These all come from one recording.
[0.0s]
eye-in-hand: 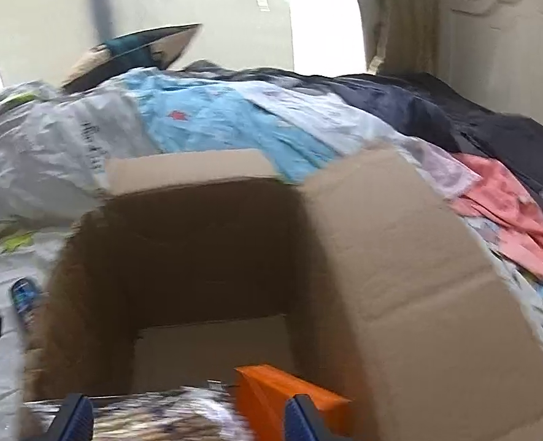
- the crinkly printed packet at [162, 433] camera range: 6.2 in
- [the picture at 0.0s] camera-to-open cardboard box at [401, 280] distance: 7.3 in
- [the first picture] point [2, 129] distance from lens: 22.3 in
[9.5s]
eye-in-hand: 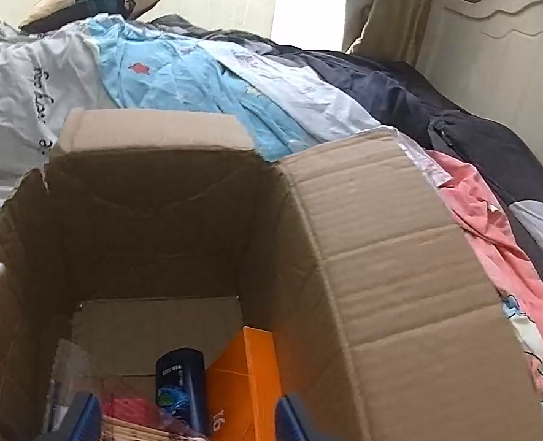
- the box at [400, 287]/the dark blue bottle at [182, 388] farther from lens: the dark blue bottle
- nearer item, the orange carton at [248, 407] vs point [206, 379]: the orange carton at [248, 407]
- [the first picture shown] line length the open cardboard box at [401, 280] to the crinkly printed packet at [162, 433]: 5.7 in
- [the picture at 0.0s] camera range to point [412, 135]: 26.5 in
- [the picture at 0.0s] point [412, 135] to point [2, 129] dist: 29.9 in
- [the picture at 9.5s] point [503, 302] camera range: 17.2 in
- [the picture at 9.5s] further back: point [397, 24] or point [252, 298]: point [397, 24]
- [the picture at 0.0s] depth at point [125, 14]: 46.2 in
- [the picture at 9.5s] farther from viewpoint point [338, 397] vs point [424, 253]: point [424, 253]
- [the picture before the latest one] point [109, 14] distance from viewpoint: 45.4 in
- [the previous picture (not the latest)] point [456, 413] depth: 4.9 in
